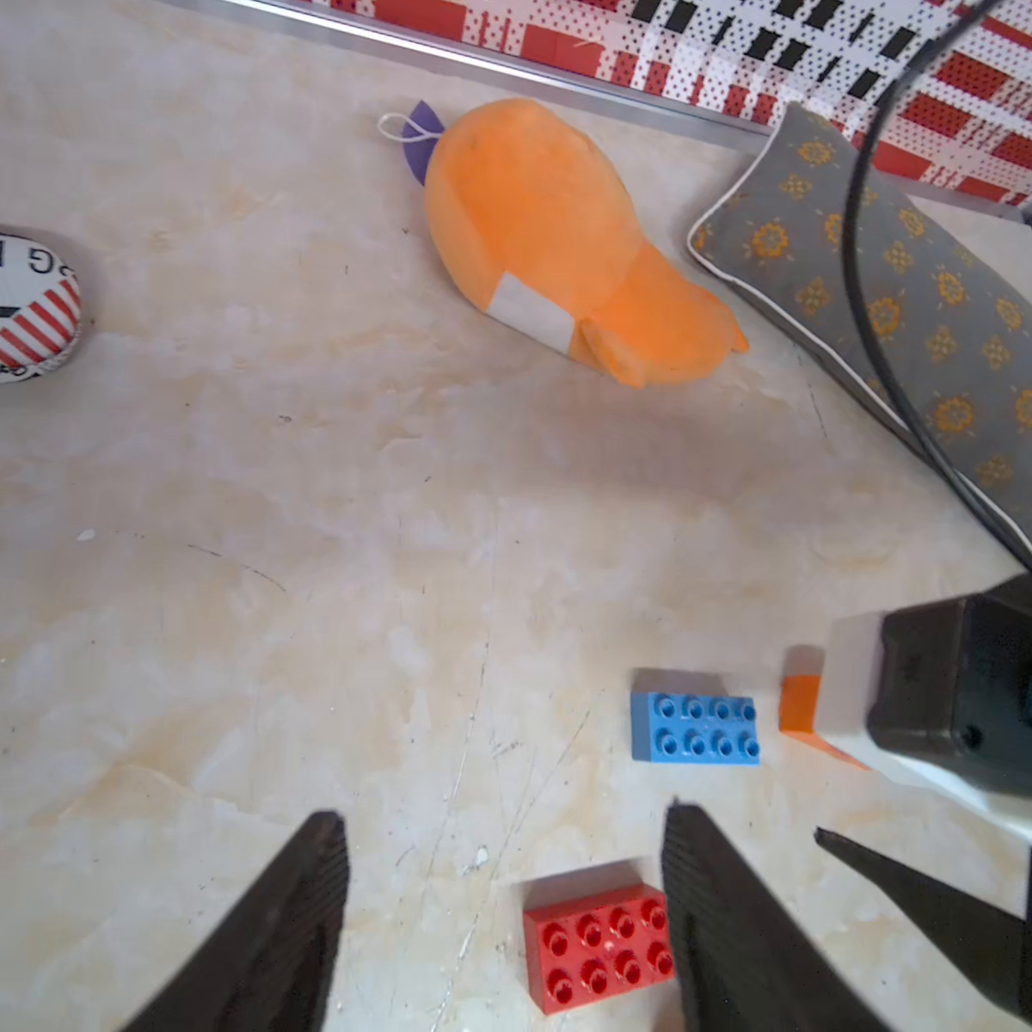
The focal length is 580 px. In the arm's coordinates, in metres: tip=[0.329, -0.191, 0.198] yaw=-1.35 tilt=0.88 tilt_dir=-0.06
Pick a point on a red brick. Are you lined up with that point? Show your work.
Red brick: at (598, 947)
Where the gripper would land if it went straight down: (374, 782)
Gap right in the image ~ 0.096 m
Gap up in the image ~ -0.061 m
Image right, in the arm's axes = (cos(yaw), sin(yaw)) = (cos(-1.35), sin(-1.35)) = (0.219, -0.976)
Image up, in the arm's axes = (-sin(yaw), cos(yaw)) = (0.976, 0.219)
Move = gap right * image right + gap up * image up = 0.096 * (0.219, -0.976) + (-0.061) * (0.976, 0.219) = (-0.039, -0.107) m
New position = tip + move = (0.329, -0.191) + (-0.039, -0.107) = (0.290, -0.298) m
Length of the move = sqrt((-0.039)**2 + (-0.107)**2) = 0.114 m
Lined up (within 0.02 m)? 0.114 >= 0.02, so no
